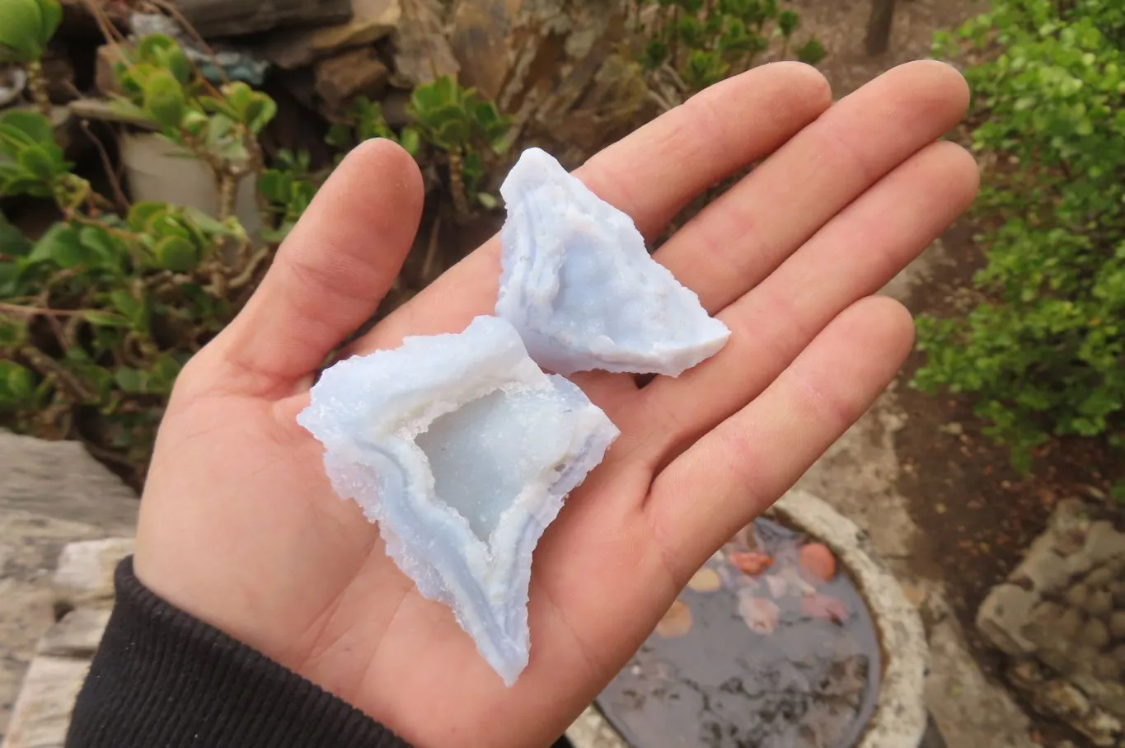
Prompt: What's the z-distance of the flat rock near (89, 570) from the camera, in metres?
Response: 0.824 meters

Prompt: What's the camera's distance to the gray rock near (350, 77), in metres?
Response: 1.122 meters

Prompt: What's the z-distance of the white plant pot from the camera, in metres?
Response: 1.054 meters

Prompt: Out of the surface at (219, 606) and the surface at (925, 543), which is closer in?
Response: the surface at (219, 606)

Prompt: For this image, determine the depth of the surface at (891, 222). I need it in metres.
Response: 0.783 meters

